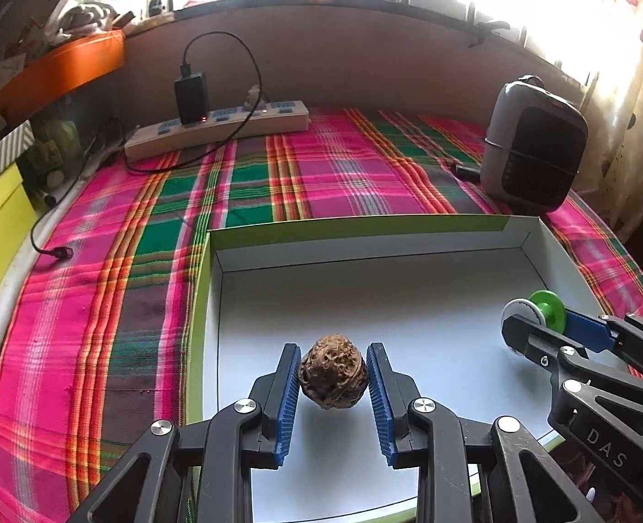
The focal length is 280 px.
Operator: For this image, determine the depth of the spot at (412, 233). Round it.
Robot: 7in.
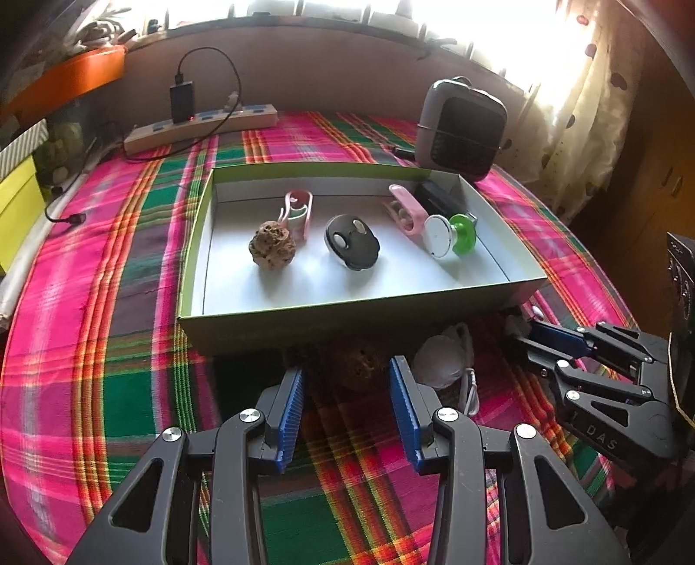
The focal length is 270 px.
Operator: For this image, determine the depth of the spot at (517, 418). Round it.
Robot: 5in.
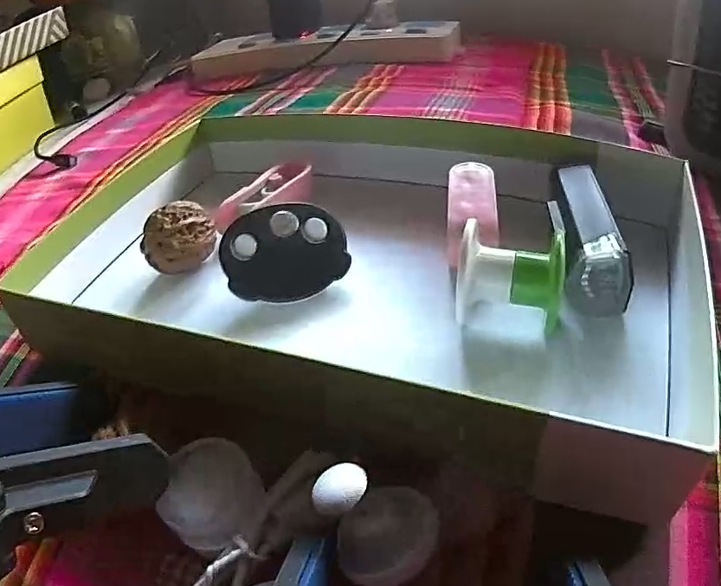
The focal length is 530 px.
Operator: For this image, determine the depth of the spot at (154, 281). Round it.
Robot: 9in.
